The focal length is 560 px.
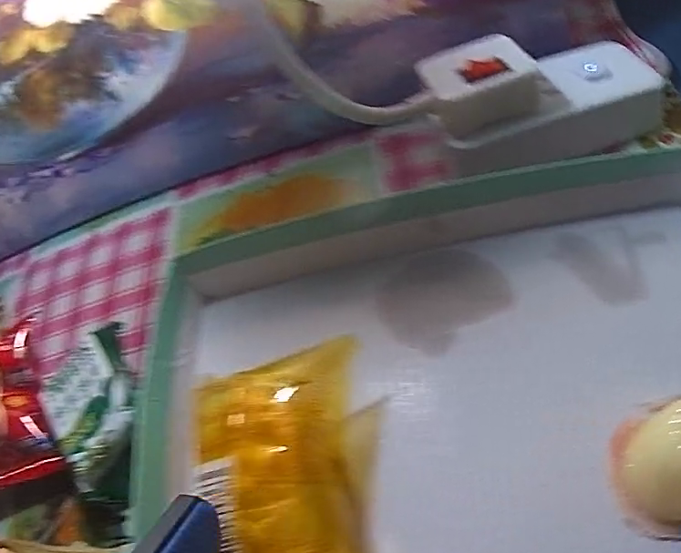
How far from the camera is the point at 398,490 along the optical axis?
0.18m

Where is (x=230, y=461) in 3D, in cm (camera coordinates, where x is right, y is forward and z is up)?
(-3.4, 15.7, -5.3)

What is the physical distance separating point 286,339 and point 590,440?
0.422 ft

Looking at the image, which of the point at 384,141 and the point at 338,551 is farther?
the point at 384,141

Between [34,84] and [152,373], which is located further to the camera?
[34,84]

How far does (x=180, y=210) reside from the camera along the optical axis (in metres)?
0.32

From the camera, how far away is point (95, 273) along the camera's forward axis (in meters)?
0.31

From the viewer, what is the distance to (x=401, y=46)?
276 millimetres

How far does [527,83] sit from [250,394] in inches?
6.63

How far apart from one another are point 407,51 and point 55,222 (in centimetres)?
24.6

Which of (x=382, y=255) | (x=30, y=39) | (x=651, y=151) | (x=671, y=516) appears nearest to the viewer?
(x=671, y=516)

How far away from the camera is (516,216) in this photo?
0.23m

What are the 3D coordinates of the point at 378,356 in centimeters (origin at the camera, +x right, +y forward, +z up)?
(1.5, 21.6, -3.1)

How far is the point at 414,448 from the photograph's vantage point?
19.0 cm

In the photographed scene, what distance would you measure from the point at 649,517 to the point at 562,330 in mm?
78

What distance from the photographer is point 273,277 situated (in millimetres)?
252

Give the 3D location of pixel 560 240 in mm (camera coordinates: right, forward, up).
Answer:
(91, 222, 16)

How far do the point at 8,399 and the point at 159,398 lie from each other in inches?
3.77

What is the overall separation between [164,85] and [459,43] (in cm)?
16.0

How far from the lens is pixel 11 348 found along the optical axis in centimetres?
24.5

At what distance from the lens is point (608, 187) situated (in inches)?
8.34

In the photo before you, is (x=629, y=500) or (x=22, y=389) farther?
(x=22, y=389)

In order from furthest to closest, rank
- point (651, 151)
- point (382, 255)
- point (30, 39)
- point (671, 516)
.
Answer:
point (30, 39)
point (382, 255)
point (651, 151)
point (671, 516)
